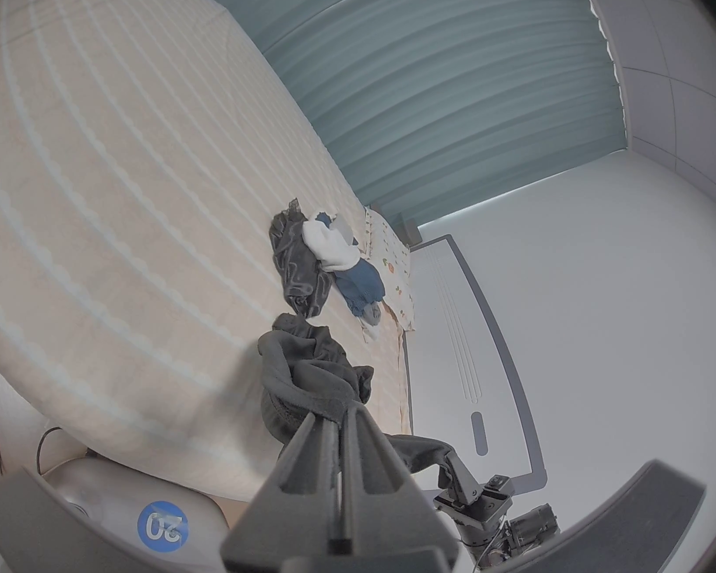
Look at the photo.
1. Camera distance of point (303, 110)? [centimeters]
128.0 centimeters
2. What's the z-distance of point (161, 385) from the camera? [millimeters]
185 millimeters
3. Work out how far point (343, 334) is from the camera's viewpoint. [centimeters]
61.8 centimeters
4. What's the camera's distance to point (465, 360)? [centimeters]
87.6 centimeters
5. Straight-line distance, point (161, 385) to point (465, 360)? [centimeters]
97.6 centimeters
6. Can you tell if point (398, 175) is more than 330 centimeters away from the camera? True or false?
False
